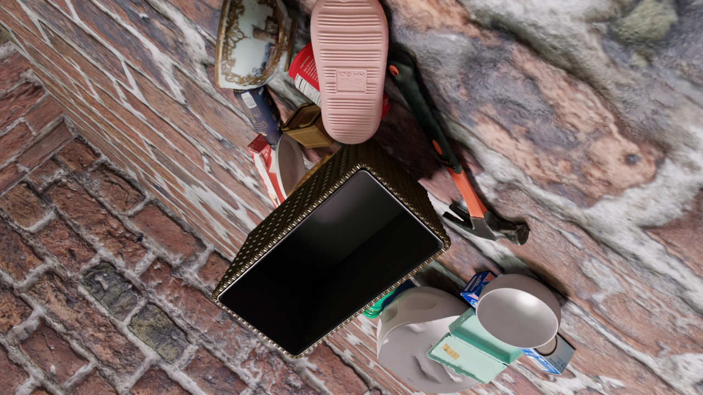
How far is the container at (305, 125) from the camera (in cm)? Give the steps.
Opposite edges: (292, 113), (334, 142)
Real span ≈ 8.8 cm
Span in pixels = sqrt((334 - 292)^2 + (142 - 113)^2) = 51 px
Focal length ≈ 500 px
Distance = focal length * real span / span in pixels = 500 * 8.8 / 51 = 86.3 cm
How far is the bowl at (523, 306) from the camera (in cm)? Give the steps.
Opposite edges: (476, 311), (561, 311)
Real span ≈ 14.4 cm
Span in pixels = 561 - 476 = 85 px
Distance = focal length * real span / span in pixels = 500 * 14.4 / 85 = 84.7 cm
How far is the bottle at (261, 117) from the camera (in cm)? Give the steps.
Opposite edges: (239, 90), (274, 149)
Real span ≈ 13.7 cm
Span in pixels = sqrt((274 - 239)^2 + (149 - 90)^2) = 69 px
Distance = focal length * real span / span in pixels = 500 * 13.7 / 69 = 99.3 cm
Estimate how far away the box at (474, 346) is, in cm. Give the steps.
Opposite edges: (449, 324), (503, 370)
Real span ≈ 14.3 cm
Span in pixels = sqrt((503 - 449)^2 + (370 - 324)^2) = 71 px
Distance = focal length * real span / span in pixels = 500 * 14.3 / 71 = 100.7 cm
